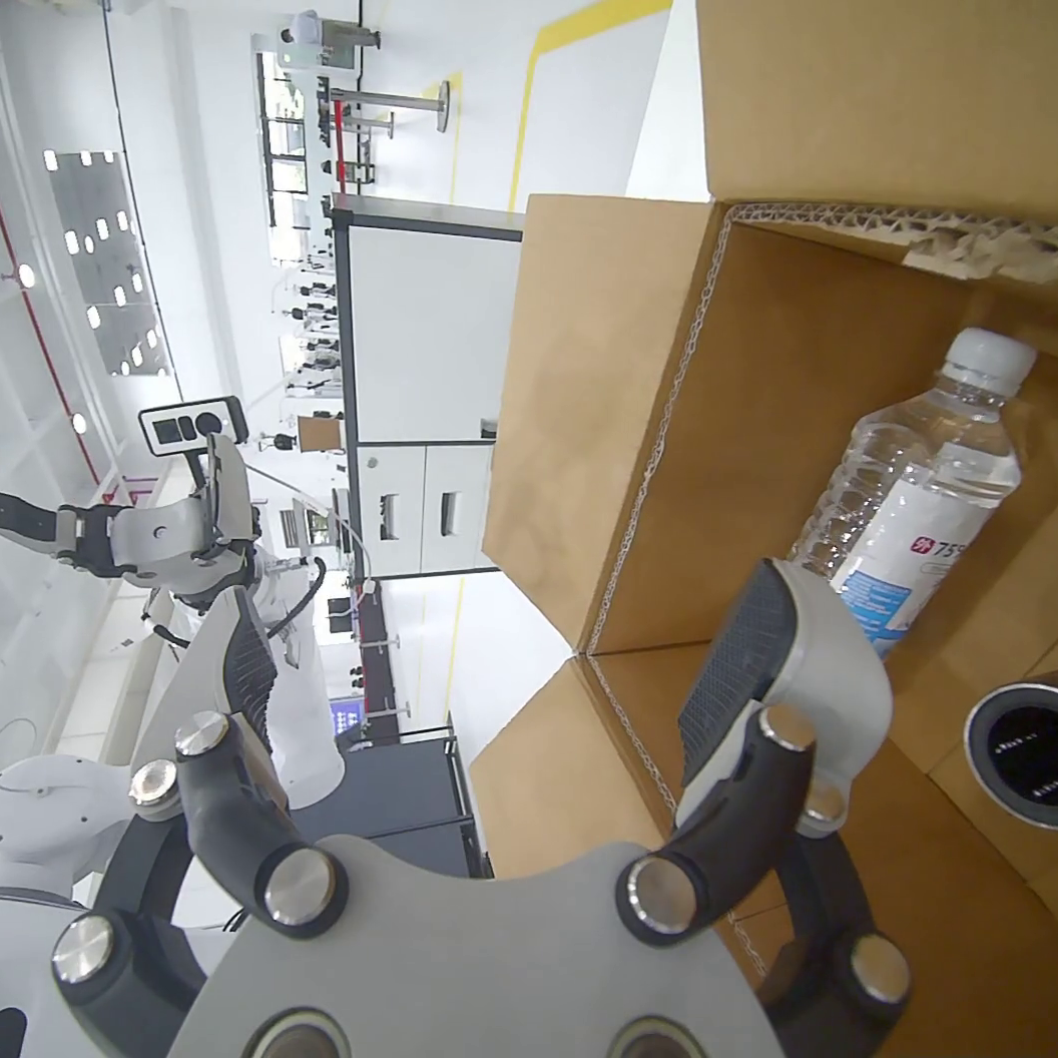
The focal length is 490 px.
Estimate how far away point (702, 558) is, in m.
0.270
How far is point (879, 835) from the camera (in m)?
0.206
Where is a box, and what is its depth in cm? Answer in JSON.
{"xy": [807, 399], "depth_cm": 22.8}
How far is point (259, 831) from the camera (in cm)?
6.3
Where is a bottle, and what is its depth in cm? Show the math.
Location: (926, 501)
Edge pixels: (856, 426), (986, 524)
Apparent size = sqrt((986 - 856)^2 + (524 - 426)^2) = 163 px
Real size ≈ 6.7 cm
Depth = focal length * real size / apparent size = 490 * 6.7 / 163 = 20.1 cm
